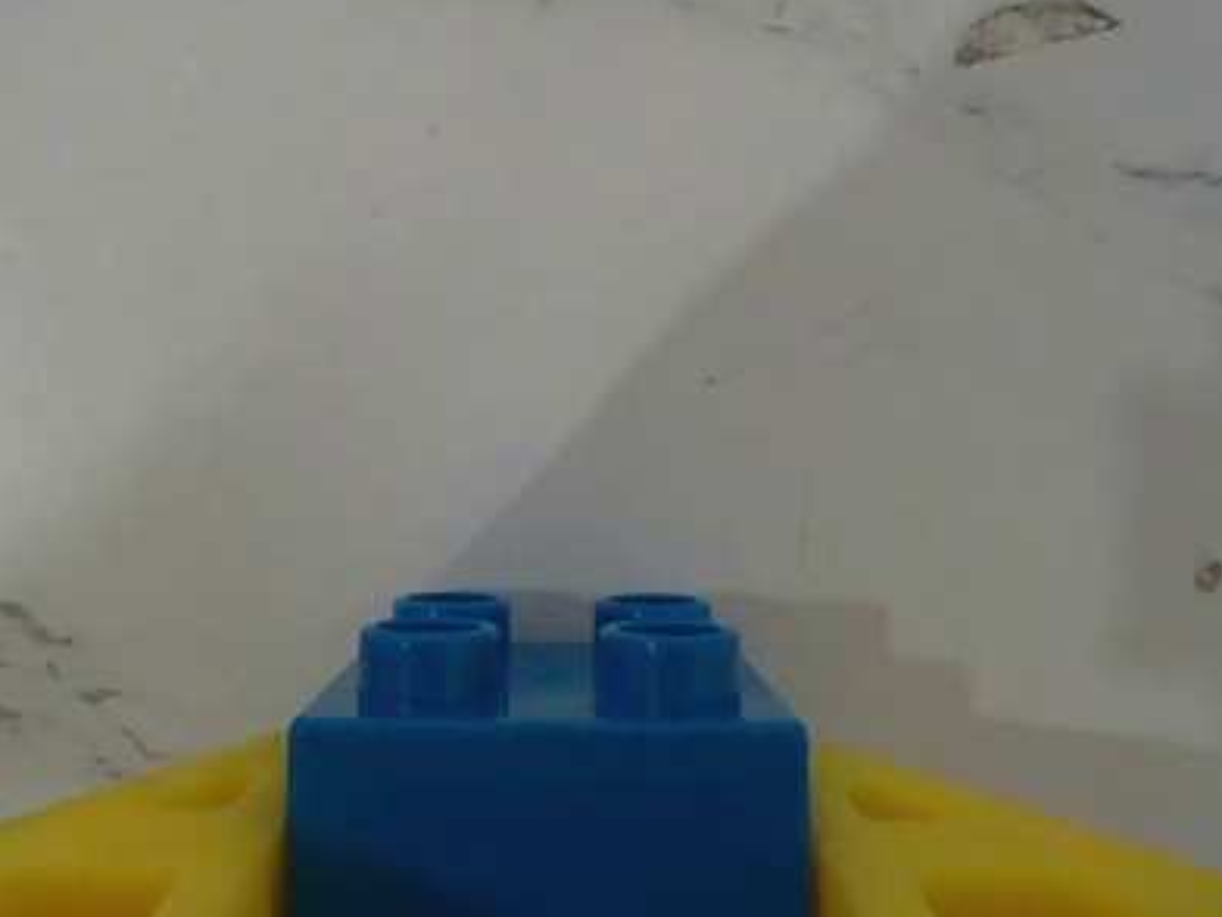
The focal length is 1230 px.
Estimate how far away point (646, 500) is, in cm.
10.6
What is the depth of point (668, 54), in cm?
11.0
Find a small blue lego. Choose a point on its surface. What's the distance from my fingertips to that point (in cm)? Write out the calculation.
Where the fingertips would meet: pixel (552, 802), depth ≈ 9.3 cm
Small blue lego: pixel (547, 790), depth ≈ 7.6 cm
Ahead = object depth - fingertip depth = 7.6 - 9.3 = -1.7 cm
Right of the fingertips ≈ 0.0 cm
Down from the fingertips ≈ -0.7 cm
Total distance = √(ahead² + right² + down²) = √((-1.7)² + 0.0² + (-0.7)²) = 1.8 cm
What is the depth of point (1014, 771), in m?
0.103
